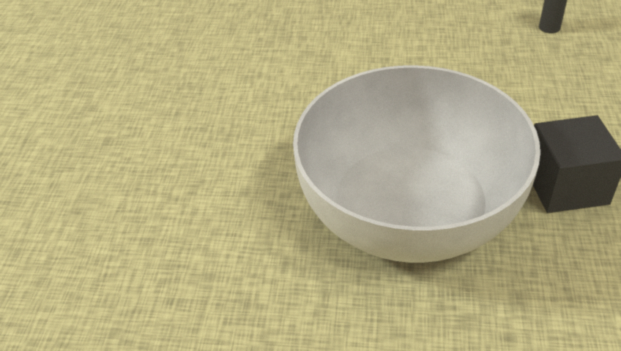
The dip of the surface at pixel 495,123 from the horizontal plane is 76°.
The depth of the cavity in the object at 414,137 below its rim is 1.7 inches.
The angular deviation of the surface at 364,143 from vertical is 46°.
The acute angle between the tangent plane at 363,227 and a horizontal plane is 89°.
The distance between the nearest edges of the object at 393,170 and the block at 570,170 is 0.4 inches.
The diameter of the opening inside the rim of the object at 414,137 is 4.6 inches.
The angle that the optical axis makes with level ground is 45°.
